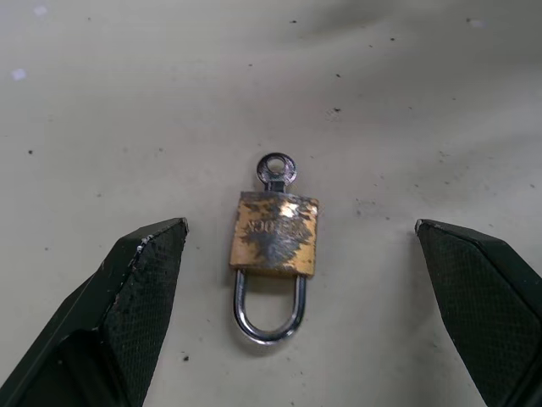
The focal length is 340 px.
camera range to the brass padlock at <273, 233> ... 10 centimeters
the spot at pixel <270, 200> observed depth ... 10 centimeters
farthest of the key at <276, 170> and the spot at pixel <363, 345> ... the key at <276, 170>
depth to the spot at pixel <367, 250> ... 10 centimeters
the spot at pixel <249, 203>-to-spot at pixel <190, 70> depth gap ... 3 centimeters
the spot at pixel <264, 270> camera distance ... 9 centimeters
